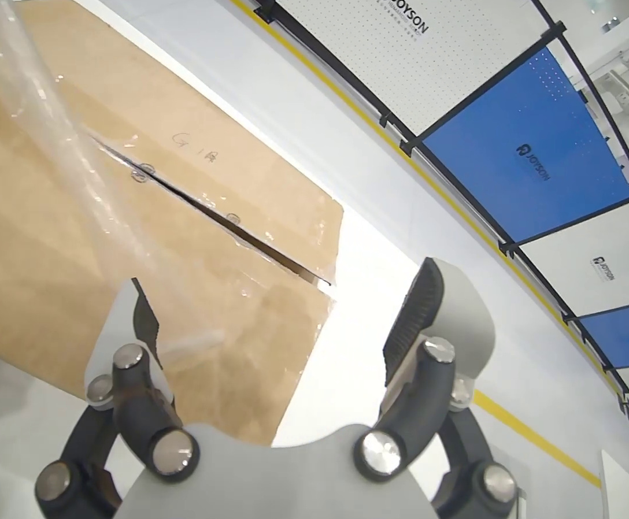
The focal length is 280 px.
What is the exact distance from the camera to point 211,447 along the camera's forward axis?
56 millimetres

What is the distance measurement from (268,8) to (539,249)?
312.6cm

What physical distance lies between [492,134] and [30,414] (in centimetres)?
270.5

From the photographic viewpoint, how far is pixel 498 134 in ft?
6.945

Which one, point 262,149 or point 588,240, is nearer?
point 262,149

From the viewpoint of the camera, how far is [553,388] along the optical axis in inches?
97.98

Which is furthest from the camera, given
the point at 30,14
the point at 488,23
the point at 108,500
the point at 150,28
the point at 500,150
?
the point at 500,150

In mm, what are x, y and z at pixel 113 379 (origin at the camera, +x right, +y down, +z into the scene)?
(-56, 34, 72)

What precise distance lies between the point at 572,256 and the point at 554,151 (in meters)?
1.185

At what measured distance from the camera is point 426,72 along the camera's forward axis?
6.367 ft

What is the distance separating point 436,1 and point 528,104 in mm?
929

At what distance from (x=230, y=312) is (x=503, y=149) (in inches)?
104.90

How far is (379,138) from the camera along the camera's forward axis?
7.218 ft

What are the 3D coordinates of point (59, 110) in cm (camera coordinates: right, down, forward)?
(-15.1, -8.7, 14.2)

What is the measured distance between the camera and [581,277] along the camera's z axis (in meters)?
2.846

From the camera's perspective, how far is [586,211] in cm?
234.6

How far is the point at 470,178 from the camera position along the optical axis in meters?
2.462

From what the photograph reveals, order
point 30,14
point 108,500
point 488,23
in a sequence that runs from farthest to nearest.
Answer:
point 488,23 > point 30,14 > point 108,500

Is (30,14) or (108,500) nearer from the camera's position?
(108,500)

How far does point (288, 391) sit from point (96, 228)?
5.88 inches

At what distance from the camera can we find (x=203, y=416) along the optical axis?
15.6 cm

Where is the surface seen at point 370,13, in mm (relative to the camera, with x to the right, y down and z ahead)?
(376, -1618, 1755)

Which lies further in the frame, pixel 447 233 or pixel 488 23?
pixel 447 233
